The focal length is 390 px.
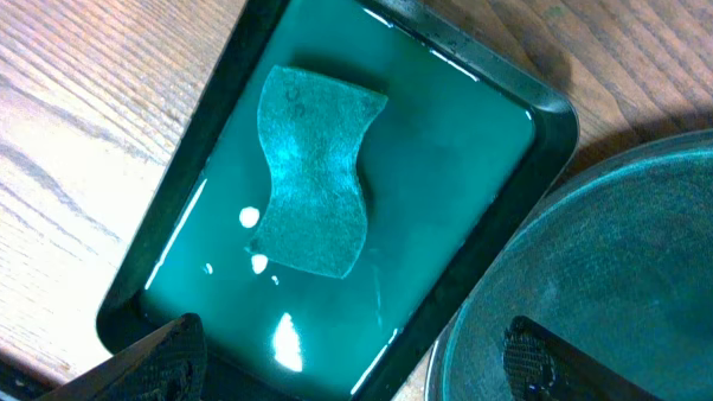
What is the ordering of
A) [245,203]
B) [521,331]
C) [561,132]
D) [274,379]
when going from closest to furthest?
[521,331] < [561,132] < [245,203] < [274,379]

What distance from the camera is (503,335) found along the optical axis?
273mm

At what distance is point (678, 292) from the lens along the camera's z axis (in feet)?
0.861

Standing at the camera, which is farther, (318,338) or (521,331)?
(318,338)

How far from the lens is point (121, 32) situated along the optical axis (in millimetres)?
236

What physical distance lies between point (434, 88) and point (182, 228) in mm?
189

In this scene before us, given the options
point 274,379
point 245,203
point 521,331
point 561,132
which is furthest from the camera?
point 274,379

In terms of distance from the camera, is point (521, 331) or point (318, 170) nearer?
point (521, 331)

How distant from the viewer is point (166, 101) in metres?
0.245

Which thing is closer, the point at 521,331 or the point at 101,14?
the point at 521,331

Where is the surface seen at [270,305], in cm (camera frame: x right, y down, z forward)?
(-6.1, 7.4, 27.3)

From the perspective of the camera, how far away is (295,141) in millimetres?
219

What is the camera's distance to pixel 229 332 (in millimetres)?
279

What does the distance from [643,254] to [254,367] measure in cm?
28.4

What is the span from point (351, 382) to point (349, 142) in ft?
0.590

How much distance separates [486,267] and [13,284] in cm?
33.2

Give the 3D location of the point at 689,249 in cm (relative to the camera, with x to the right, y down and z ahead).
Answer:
(22.2, 3.3, 25.5)

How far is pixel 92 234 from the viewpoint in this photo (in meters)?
0.266

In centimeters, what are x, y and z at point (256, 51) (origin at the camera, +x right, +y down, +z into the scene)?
(-6.0, -8.8, 22.8)

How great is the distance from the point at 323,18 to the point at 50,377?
0.335 m

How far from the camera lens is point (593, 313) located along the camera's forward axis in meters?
0.268

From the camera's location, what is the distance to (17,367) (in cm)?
29.3

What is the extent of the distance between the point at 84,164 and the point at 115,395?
247mm
